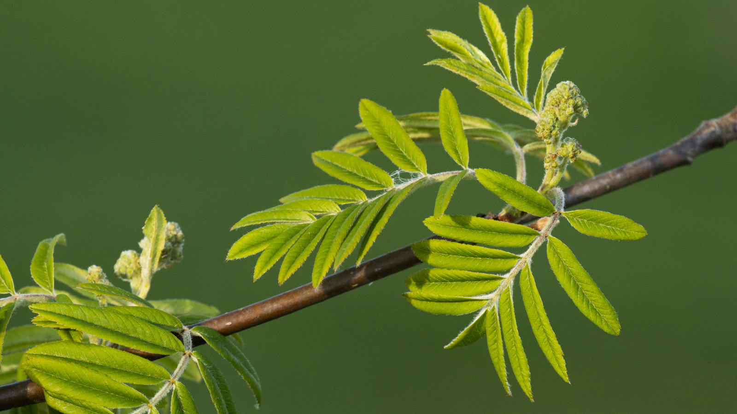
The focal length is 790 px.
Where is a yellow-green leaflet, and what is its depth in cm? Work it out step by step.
Location: (111, 326)
Edge pixels: (30, 306), (184, 347)
Apparent size = sqrt((184 - 30)**2 + (347 - 306)**2) = 159 px
True size ~ 3.8 cm
Distance from the camera = focal length * true size / apparent size = 790 * 3.8 / 159 = 18.9 cm
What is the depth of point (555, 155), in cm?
21.3
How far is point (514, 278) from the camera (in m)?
0.21
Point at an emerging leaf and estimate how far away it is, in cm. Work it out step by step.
Location: (463, 256)
Edge pixels: (412, 250), (516, 262)
Apparent size = sqrt((516 - 412)**2 + (262 - 250)**2) = 105 px
True size ~ 2.7 cm
Distance from the camera = focal length * true size / apparent size = 790 * 2.7 / 105 = 20.3 cm
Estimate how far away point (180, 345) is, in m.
0.20
